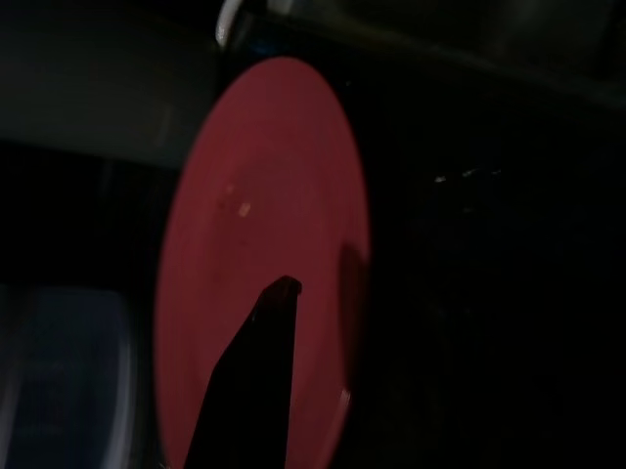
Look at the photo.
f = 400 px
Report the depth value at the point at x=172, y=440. approximately 0.221 meters
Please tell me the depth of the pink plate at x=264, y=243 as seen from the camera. approximately 0.189 meters
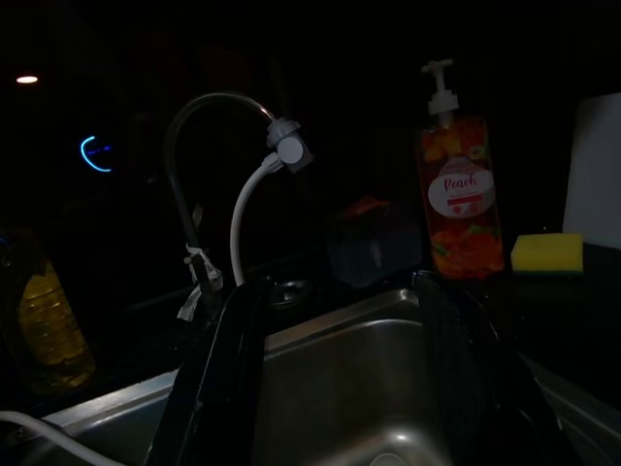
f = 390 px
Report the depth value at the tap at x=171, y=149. approximately 0.473 meters
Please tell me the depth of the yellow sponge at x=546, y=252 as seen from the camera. approximately 0.446 meters
